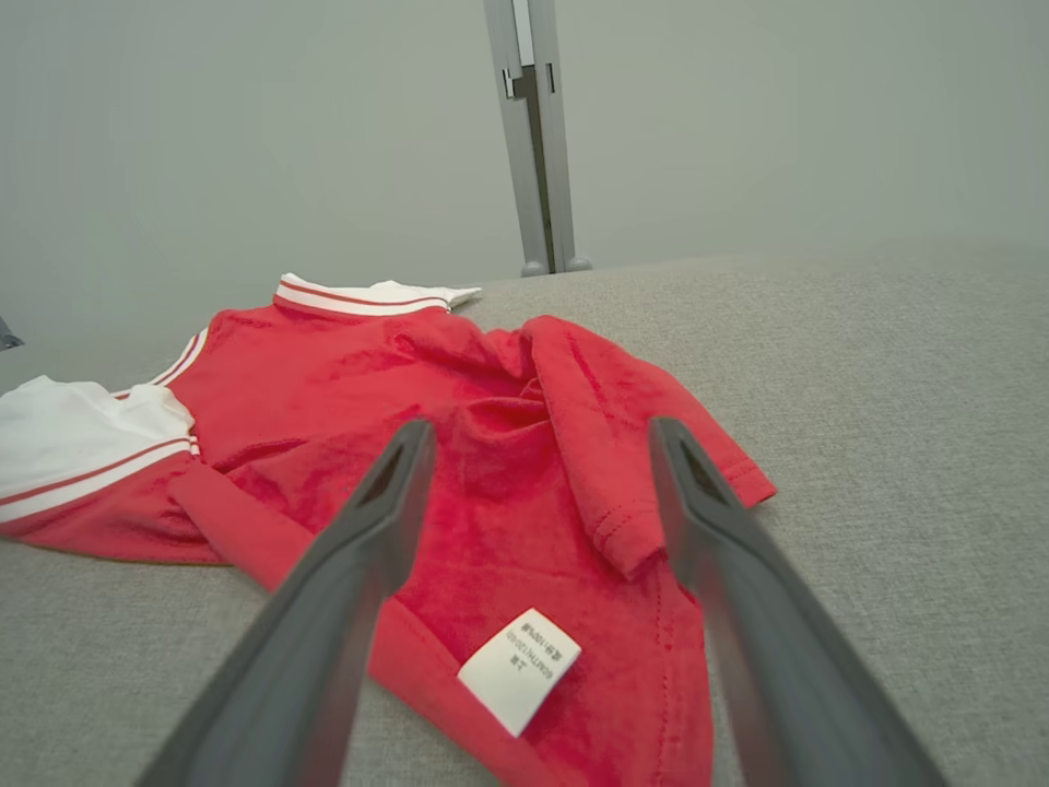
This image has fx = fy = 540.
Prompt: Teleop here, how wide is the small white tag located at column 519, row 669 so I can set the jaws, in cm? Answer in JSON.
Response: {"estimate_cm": 3.1}

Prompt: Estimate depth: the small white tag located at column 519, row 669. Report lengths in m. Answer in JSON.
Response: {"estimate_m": 0.161}

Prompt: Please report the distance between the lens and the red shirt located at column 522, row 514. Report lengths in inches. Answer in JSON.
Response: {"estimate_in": 8.1}

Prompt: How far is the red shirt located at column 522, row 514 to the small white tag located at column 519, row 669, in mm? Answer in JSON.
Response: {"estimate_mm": 58}

